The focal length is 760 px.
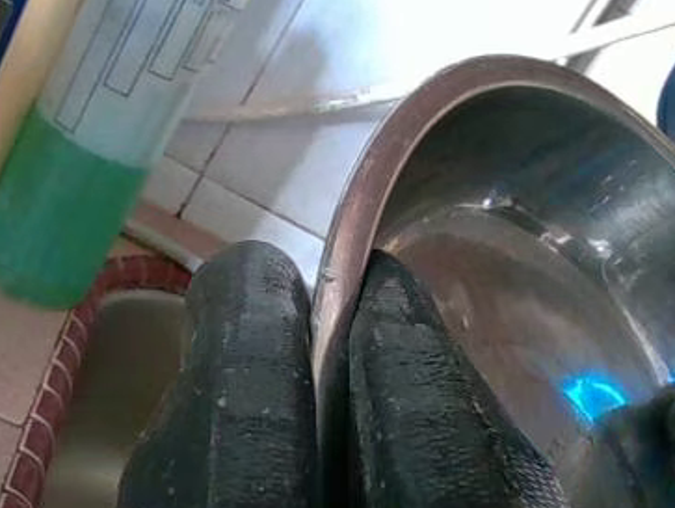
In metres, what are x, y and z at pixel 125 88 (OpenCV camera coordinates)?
(-0.087, -0.068, 0.295)

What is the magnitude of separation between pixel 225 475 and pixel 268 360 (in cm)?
1.4

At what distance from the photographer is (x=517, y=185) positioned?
180 millimetres

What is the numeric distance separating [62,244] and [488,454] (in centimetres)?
29.3

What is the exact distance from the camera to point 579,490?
0.553ft

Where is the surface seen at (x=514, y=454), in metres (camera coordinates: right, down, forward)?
(0.014, 0.017, 0.063)

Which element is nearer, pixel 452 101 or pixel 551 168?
pixel 452 101

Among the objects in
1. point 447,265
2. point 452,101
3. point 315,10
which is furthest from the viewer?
point 315,10

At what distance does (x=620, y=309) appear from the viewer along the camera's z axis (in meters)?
0.203

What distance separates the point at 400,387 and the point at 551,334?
125 mm

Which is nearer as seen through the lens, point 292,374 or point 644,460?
point 292,374

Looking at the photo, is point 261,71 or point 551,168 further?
point 261,71

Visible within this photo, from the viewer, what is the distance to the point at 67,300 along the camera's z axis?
13.48 inches

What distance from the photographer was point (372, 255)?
0.094 m

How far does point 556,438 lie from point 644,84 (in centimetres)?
43.9

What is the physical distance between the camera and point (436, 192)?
16.4 cm

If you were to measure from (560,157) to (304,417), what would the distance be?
131 millimetres

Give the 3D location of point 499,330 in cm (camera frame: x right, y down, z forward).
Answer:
(3.6, 1.7, 17.2)

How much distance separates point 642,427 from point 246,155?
36.3cm

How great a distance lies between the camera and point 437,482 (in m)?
0.060

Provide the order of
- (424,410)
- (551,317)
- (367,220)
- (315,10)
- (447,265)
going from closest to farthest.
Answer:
(424,410) < (367,220) < (447,265) < (551,317) < (315,10)

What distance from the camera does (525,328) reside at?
0.588 feet

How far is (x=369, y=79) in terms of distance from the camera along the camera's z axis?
505 millimetres
